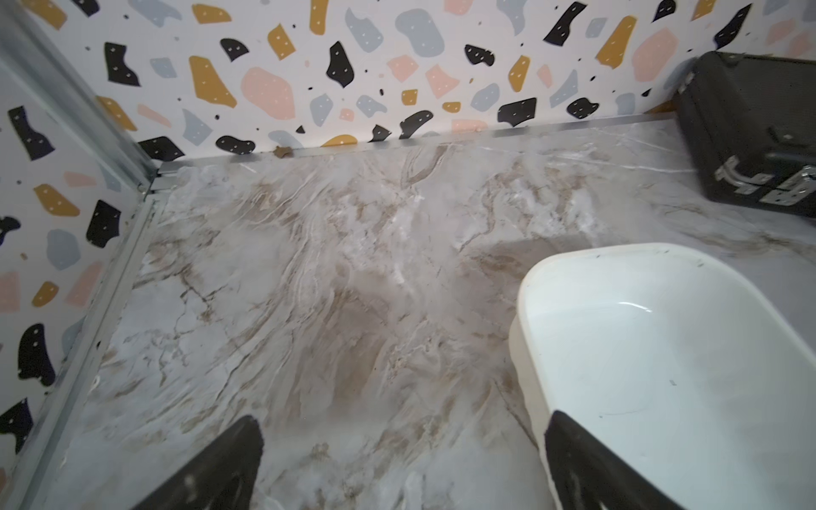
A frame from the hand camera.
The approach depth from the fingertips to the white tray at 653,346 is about 121 mm.
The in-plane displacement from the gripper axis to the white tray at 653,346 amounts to 208 mm right and 78 mm down.
